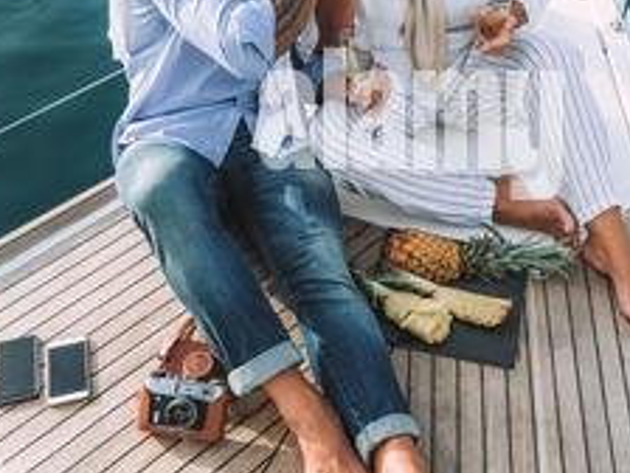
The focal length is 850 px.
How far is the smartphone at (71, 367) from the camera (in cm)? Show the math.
Opposite edges: (69, 339), (69, 404)
True size across the view ~ 22.7 cm
Apparent size = 404 - 339 = 65 px
Distance from the camera = focal length * true size / apparent size = 850 * 22.7 / 65 = 296.8 cm
